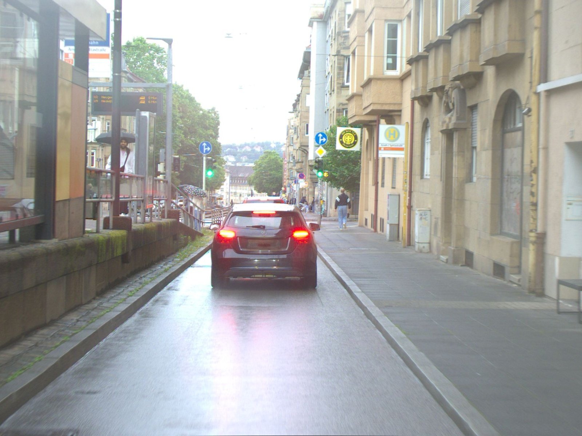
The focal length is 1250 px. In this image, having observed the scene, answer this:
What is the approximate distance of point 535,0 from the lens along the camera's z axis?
65.7ft

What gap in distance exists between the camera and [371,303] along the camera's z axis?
17.5 metres

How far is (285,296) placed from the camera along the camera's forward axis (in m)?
20.0

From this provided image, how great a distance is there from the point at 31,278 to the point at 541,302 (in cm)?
896

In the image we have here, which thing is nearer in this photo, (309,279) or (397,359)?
(397,359)

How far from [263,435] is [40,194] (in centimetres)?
637

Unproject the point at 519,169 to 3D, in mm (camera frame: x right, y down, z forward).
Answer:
(4116, -871, 22432)

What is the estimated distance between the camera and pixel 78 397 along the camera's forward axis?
31.3 feet

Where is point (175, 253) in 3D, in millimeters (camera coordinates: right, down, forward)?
(-2508, 763, 27102)

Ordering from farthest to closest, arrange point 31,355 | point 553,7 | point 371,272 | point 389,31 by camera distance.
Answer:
1. point 389,31
2. point 371,272
3. point 553,7
4. point 31,355

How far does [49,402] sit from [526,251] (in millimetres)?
13125

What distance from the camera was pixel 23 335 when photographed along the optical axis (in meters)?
11.3

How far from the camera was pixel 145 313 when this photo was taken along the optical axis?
53.2 ft

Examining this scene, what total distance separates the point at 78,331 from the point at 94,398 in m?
3.69

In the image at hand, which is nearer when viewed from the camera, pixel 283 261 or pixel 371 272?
pixel 283 261

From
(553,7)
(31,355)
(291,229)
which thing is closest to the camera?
(31,355)

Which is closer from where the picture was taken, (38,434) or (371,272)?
(38,434)

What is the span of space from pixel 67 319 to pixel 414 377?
4.53m

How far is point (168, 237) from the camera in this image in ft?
80.0

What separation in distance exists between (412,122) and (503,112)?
17.0 metres

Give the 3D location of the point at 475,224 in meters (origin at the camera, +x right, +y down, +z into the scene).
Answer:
(3.88, 0.13, 26.14)

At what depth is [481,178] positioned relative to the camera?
85.5 ft

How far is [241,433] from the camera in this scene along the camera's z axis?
26.8ft
